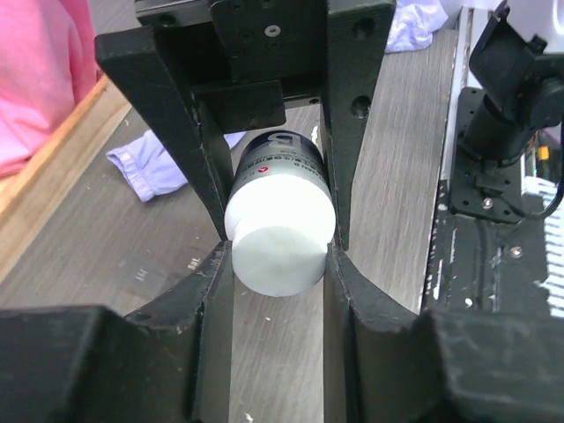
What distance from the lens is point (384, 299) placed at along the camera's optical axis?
9.0cm

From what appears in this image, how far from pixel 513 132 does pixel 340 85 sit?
0.294 m

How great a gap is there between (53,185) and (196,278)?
0.355 m

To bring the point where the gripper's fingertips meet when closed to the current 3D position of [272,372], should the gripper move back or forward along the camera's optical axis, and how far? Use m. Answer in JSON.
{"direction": "forward", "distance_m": 0.138}

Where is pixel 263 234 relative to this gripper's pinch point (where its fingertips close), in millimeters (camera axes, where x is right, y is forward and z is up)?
(-5, -20, 9)

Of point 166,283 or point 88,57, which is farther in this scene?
point 88,57

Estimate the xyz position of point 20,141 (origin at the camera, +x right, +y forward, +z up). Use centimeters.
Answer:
(-29.8, 38.8, 8.2)

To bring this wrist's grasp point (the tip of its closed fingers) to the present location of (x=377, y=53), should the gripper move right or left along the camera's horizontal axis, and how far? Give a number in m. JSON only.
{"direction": "right", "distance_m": 0.036}

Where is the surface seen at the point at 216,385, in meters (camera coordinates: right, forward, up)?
(-0.019, 0.097, -0.049)

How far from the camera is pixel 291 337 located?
301mm

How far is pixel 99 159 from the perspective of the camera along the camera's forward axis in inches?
16.51

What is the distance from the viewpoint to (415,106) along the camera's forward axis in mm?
447

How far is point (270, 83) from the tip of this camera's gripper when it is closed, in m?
0.077

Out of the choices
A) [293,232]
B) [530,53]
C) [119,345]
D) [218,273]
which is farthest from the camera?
[530,53]

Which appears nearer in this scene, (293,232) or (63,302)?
(293,232)

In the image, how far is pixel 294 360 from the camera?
0.291m

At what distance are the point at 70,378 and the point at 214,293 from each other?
5.7cm

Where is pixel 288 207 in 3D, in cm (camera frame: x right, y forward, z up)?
(0.2, 13.5, 0.2)

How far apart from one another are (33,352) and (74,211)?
15.99 inches

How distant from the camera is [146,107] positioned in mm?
131

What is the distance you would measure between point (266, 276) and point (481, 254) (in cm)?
28.0

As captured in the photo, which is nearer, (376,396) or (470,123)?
(376,396)

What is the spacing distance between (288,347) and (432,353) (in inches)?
10.56

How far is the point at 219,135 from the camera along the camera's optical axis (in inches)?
7.27

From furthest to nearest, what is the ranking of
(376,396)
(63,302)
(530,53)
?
(63,302), (530,53), (376,396)

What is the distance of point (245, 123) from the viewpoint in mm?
191

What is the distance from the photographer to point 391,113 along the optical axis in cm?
44.2
